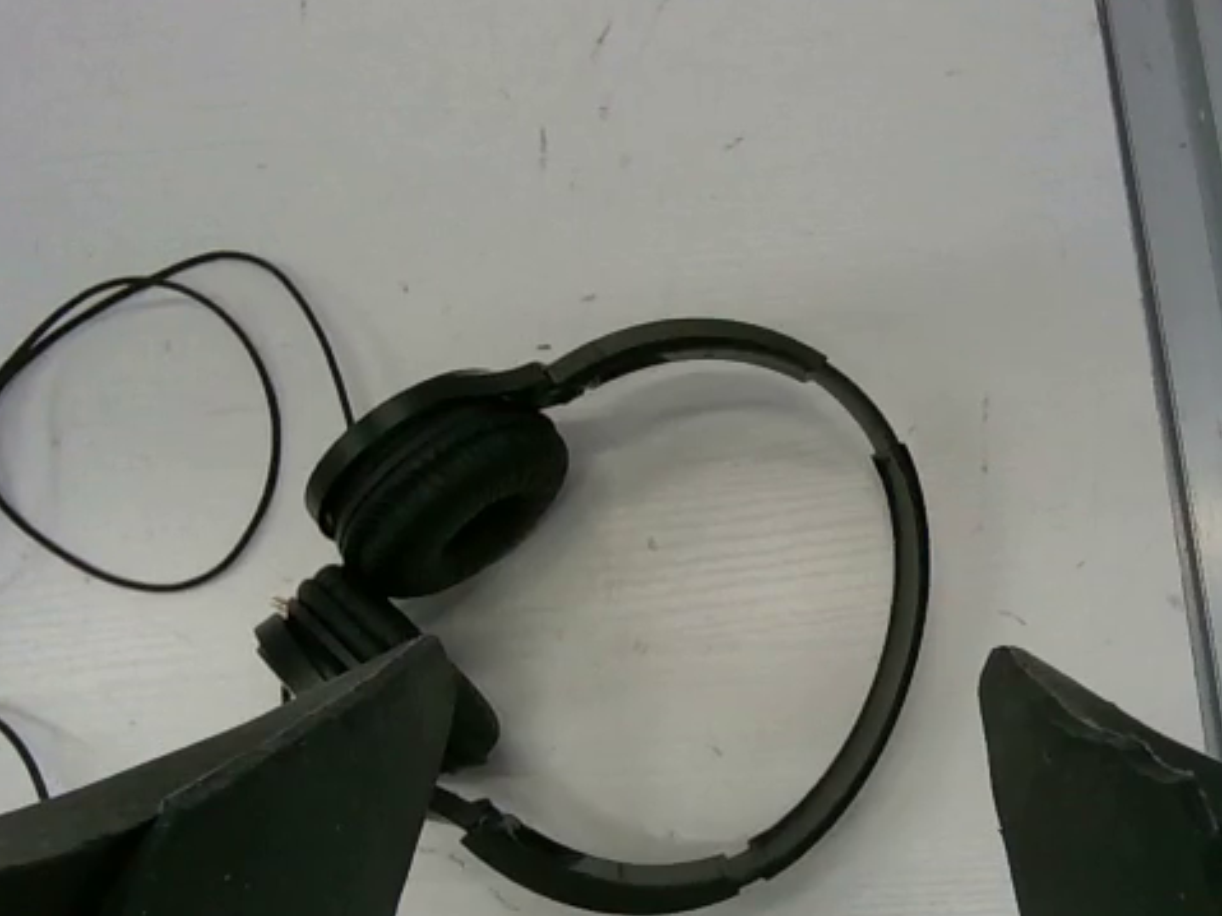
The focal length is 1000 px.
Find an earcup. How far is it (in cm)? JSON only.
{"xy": [445, 493], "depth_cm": 26.5}
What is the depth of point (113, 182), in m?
0.338
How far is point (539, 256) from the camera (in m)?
0.328
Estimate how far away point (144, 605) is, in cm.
31.8
